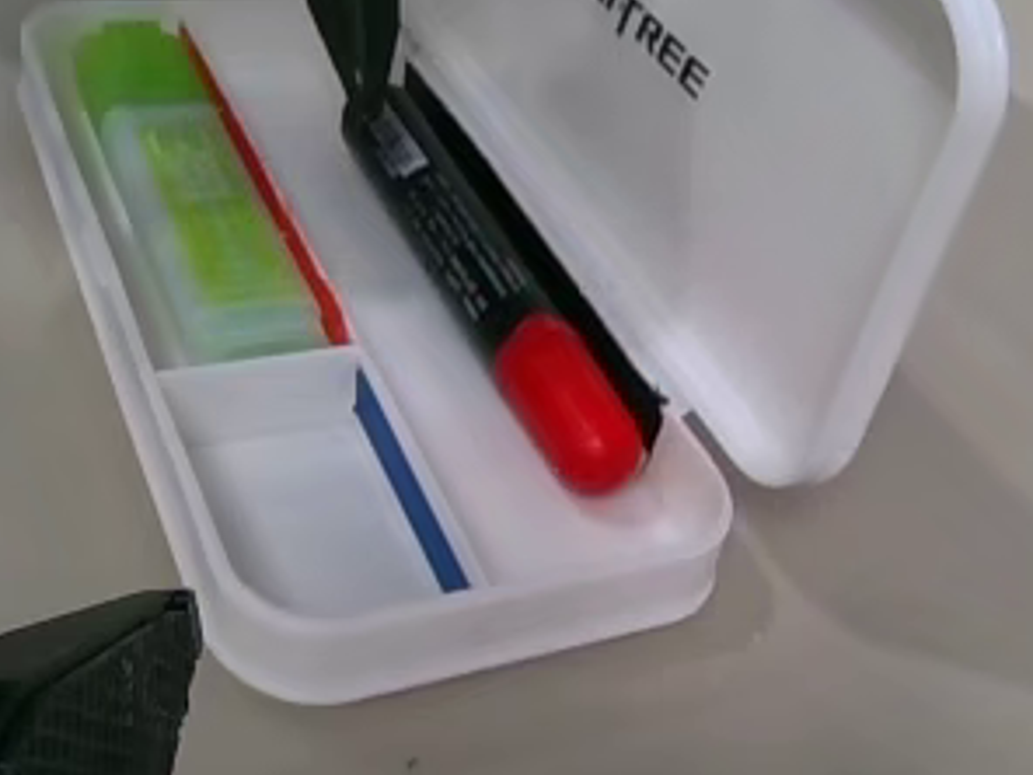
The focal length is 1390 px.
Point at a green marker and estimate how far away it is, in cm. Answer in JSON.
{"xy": [235, 291], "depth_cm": 23.2}
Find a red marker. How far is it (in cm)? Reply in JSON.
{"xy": [535, 354], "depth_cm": 23.2}
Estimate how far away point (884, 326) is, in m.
0.181
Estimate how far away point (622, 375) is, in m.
0.230
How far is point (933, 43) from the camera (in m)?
0.162
